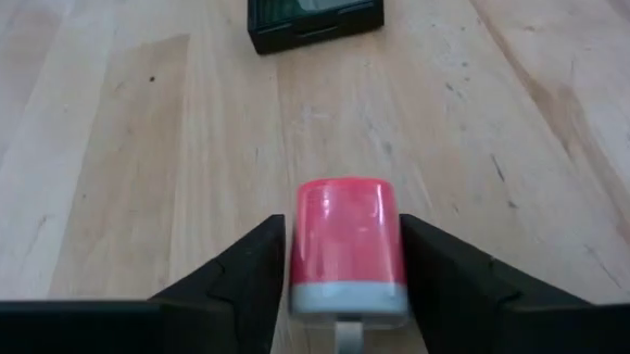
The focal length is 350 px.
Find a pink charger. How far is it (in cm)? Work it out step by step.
Pixel: (348, 265)
Endpoints: (349, 177), (349, 320)
Size in the image = 320 - 177 = 143 px
True size ≈ 3.4 cm
Depth = focal length × true size / size in the image = 350 × 3.4 / 143 = 8.3 cm
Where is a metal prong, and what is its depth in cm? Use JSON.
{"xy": [348, 328], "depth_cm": 8.1}
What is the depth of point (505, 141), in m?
0.121
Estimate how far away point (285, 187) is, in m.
0.131
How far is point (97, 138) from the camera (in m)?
0.166
